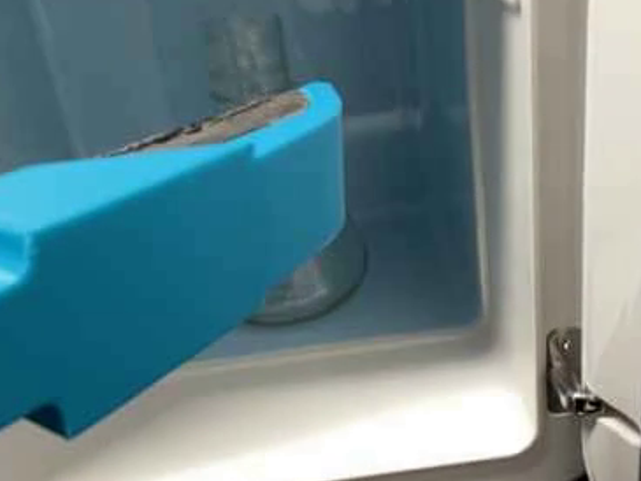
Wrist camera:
**Question:** What distance is the surface at [585, 71] from the camera at (inches)? Answer in JSON.
**Answer:** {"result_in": 8.3}

**Question:** Point to the flask. Answer in JSON.
**Answer:** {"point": [244, 62]}

**Question:** What's the range from the camera to the surface at [540, 443] (inches)? Answer in JSON.
**Answer:** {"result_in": 10.7}

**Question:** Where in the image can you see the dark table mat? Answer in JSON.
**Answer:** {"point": null}

